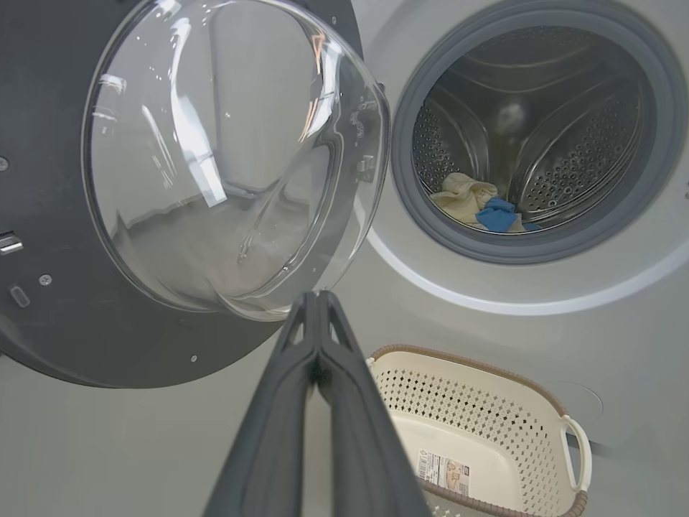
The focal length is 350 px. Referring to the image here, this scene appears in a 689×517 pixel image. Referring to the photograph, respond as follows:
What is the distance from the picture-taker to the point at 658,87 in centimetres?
38.0

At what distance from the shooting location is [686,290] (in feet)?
1.477

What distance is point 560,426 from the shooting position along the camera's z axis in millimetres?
506

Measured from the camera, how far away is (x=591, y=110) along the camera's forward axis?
660mm

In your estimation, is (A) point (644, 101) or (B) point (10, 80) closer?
(B) point (10, 80)

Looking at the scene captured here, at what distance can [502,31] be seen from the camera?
0.407 m

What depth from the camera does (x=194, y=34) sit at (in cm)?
21.9

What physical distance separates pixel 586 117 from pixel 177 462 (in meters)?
0.942

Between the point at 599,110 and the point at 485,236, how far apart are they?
13.74 inches

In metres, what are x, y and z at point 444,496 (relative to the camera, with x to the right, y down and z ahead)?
(0.113, 0.269, 0.404)

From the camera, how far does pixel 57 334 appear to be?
0.225 meters

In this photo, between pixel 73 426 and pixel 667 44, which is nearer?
pixel 667 44

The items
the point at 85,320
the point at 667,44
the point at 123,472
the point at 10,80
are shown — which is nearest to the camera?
the point at 10,80

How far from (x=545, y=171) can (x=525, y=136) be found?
0.277 feet

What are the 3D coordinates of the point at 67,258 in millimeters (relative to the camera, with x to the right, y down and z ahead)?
(-184, 1, 215)

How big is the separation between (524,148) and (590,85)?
0.156 meters

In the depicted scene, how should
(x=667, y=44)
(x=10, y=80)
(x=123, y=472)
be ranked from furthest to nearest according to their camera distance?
(x=123, y=472)
(x=667, y=44)
(x=10, y=80)

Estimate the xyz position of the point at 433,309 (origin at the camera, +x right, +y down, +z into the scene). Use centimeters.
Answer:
(14.9, 8.7, 60.6)

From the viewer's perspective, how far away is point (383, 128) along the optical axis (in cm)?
36.0

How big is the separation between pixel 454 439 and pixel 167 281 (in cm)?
55.9

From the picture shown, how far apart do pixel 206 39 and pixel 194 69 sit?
2.2 cm

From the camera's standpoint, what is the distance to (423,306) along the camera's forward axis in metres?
0.613

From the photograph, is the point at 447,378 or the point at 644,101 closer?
the point at 644,101
